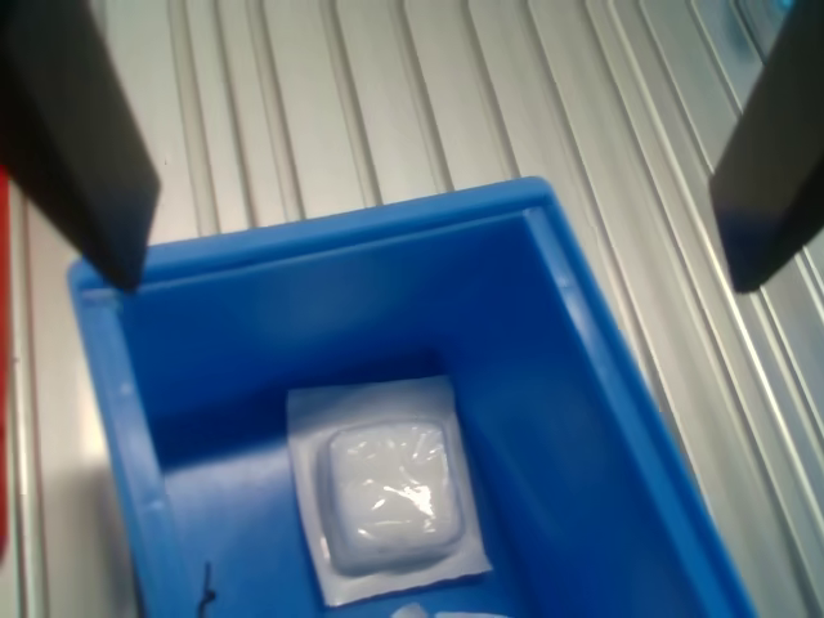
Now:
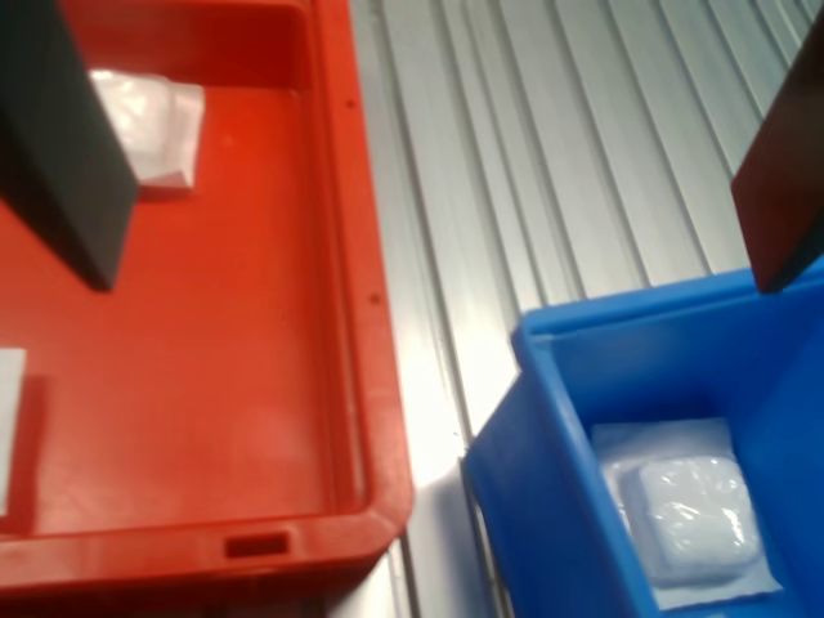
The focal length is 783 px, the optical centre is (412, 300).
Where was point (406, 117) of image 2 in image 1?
[99, 18]
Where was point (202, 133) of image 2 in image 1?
out of view
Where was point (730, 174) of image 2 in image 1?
[494, 97]
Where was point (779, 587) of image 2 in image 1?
[489, 568]
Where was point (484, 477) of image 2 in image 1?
hidden
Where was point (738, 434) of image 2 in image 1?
[461, 392]
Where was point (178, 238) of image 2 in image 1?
out of view
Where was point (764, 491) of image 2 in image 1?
[484, 456]
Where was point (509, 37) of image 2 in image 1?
out of view
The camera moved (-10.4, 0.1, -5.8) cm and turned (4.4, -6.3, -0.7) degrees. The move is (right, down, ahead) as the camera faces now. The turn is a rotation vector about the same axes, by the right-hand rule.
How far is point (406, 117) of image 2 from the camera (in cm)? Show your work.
In image 1: (99, 18)
Lens distortion: small
Corrected for the turn = (99, 18) rotated by (-4.4, 6.3, 0.7) degrees = (204, 90)
Disparity in x = 204 - 406 = -202 px
Pixels from centre = 204 - 412 = -208 px
Depth = (focal length * move right - pixels from centre * move ahead) / disparity = (783 * (-10.4) - (-208) * (-5.8)) / (-202) = (-8143.2 - 1206.4) / (-202) = -9349.6 / (-202) = 46.3 cm
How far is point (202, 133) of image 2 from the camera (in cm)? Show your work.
In image 1: out of view, so can't triangulate
Estimated depth ~ 43.5 cm
